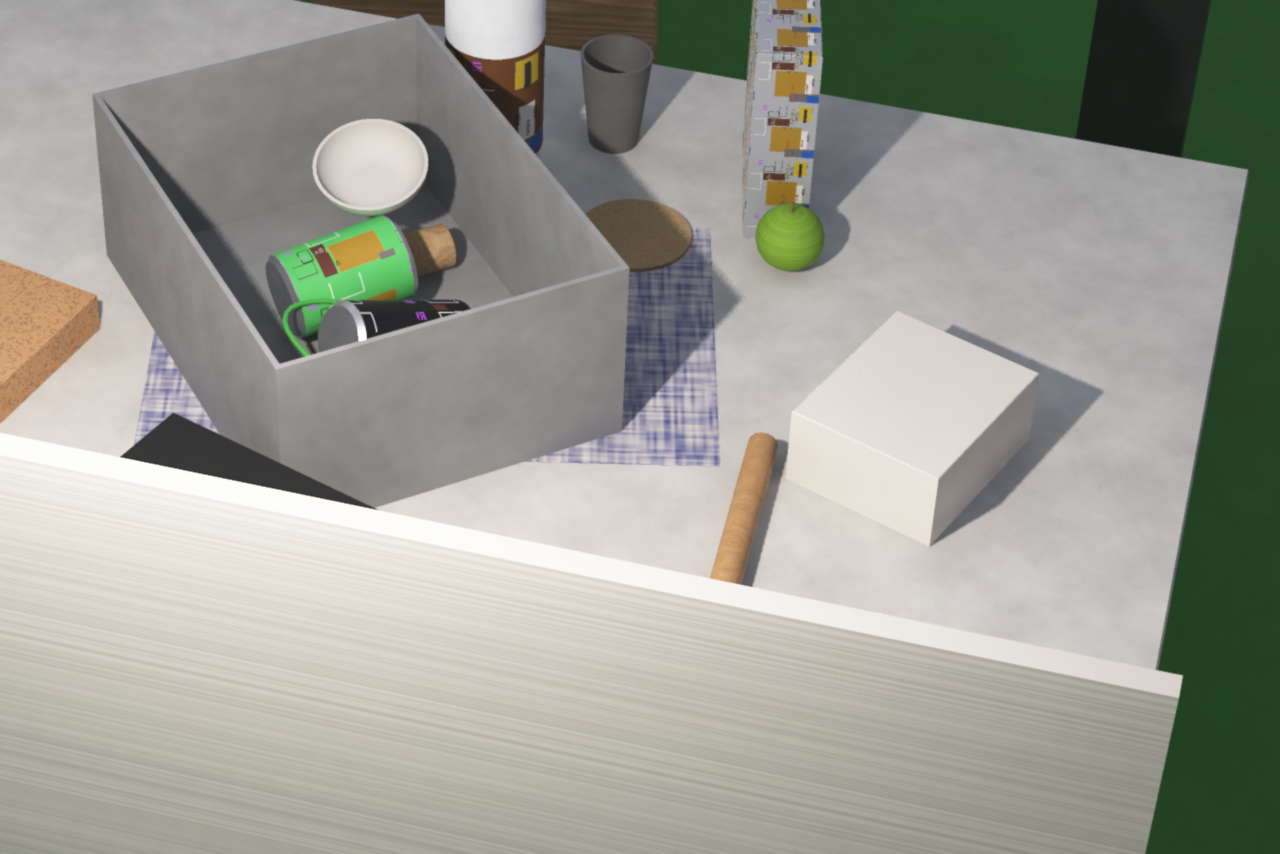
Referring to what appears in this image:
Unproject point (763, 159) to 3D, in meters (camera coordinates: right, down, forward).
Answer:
(0.108, -0.234, 2.708)

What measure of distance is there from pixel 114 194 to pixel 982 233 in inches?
30.28

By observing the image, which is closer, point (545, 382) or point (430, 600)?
point (430, 600)

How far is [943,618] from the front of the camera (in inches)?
94.58

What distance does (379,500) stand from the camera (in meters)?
2.470

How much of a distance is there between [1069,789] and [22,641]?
724 mm

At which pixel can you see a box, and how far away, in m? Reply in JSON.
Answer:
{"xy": [911, 427], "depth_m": 2.463}

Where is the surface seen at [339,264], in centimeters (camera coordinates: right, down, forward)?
(-24.9, -13.5, 257.1)

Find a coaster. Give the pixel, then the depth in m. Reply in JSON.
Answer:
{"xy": [643, 232], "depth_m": 2.757}

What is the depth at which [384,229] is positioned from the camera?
8.507ft

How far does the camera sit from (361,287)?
8.459ft

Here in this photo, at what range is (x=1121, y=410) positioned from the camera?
8.538ft

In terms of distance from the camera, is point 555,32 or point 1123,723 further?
point 555,32

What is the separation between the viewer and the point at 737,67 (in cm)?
466.5

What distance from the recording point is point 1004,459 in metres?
2.535

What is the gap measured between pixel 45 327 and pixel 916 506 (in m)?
0.736

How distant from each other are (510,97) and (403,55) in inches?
4.01

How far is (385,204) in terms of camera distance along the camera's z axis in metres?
2.637

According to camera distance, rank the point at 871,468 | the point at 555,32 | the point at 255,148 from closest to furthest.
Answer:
the point at 871,468 → the point at 255,148 → the point at 555,32
